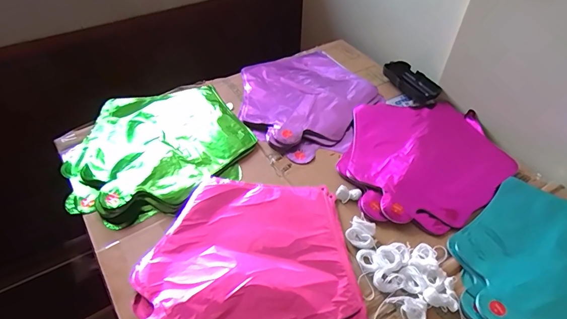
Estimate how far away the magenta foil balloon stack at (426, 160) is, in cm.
53.4
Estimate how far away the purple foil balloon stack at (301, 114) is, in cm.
62.5
